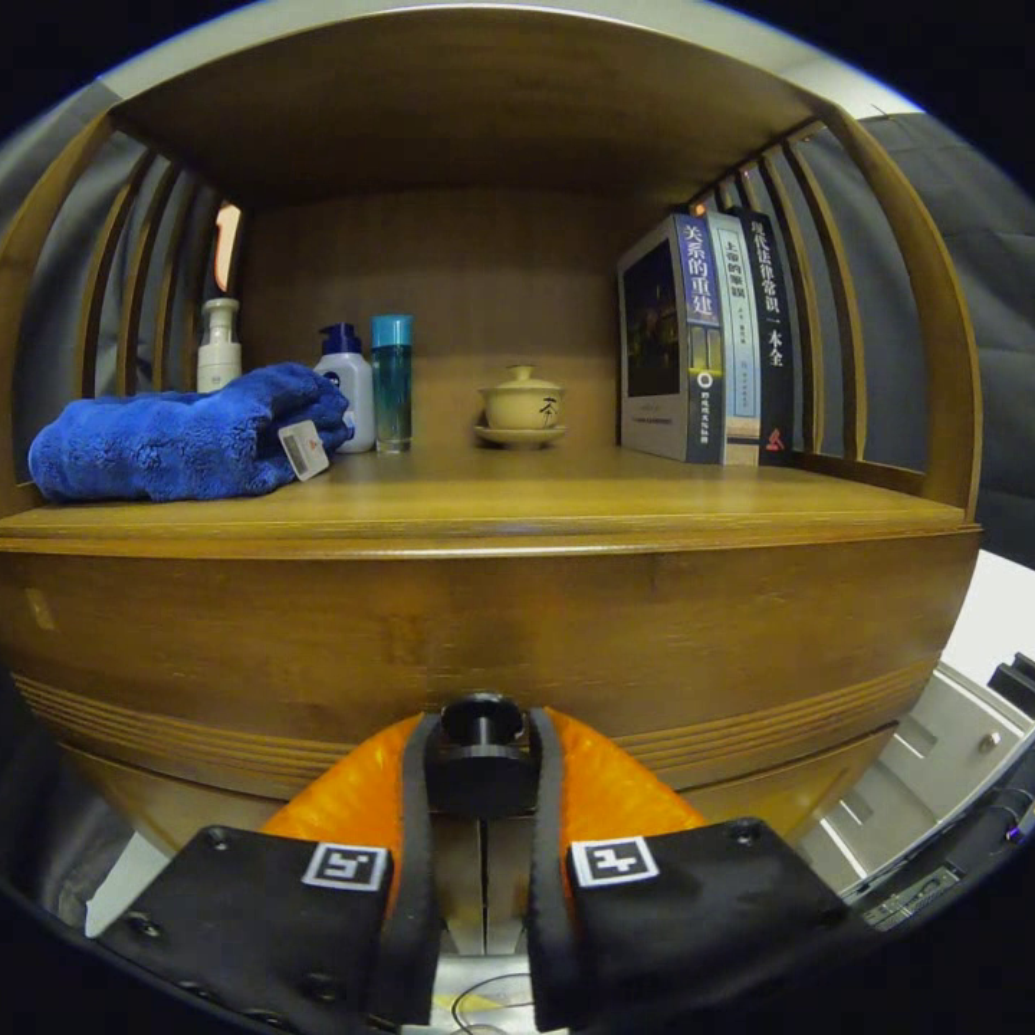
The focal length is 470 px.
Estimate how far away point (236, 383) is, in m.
0.220
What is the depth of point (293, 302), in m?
0.455
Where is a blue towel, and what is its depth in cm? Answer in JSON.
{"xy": [163, 443], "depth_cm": 18.2}
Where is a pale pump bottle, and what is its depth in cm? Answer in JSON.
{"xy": [341, 364], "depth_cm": 40.5}
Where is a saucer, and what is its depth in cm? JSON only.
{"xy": [513, 436], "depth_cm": 43.2}
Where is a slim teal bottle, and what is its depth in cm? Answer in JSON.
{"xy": [387, 325], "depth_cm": 39.1}
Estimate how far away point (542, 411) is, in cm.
42.6
